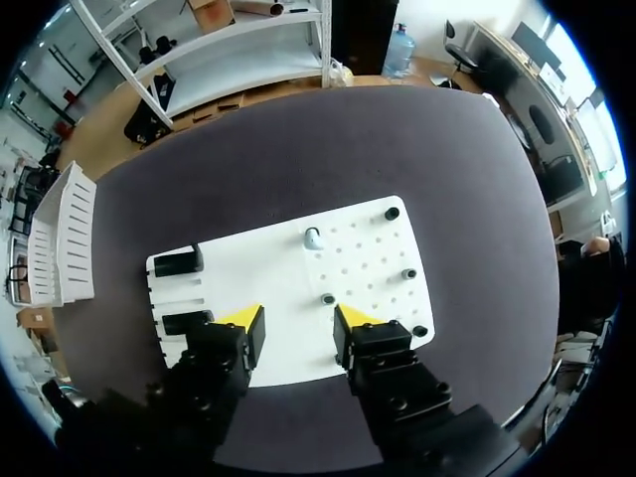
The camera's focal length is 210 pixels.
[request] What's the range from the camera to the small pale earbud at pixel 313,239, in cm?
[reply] 16.0cm
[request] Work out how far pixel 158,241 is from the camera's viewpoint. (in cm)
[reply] 21.2cm
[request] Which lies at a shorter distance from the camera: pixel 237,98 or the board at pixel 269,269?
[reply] the board at pixel 269,269
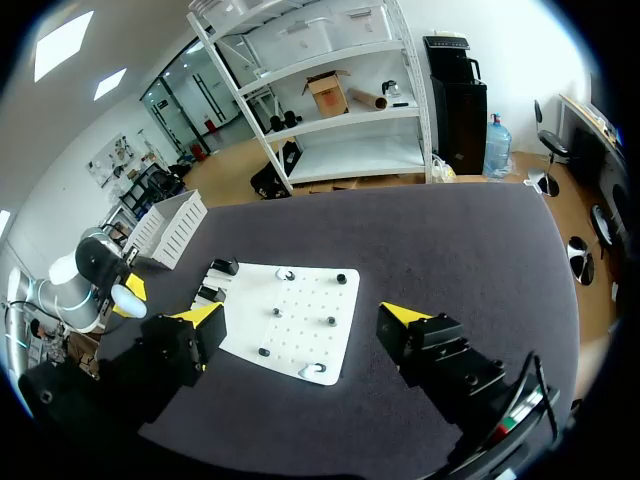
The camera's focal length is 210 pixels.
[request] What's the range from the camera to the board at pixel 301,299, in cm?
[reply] 28.7cm
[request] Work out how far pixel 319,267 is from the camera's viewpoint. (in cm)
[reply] 32.2cm
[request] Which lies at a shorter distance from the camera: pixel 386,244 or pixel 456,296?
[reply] pixel 456,296
